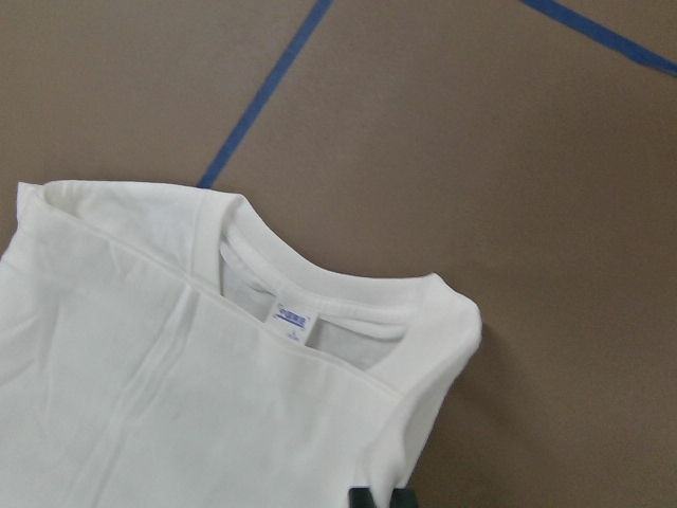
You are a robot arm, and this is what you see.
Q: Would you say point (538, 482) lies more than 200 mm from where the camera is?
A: Yep.
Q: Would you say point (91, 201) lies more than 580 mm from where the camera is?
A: Nope.
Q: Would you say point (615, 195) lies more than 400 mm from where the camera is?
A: Nope.
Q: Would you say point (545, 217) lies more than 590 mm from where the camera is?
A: Nope.
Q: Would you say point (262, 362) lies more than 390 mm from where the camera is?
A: Nope.
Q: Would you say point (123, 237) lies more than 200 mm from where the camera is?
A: Yep.
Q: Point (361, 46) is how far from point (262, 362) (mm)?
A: 217 mm.
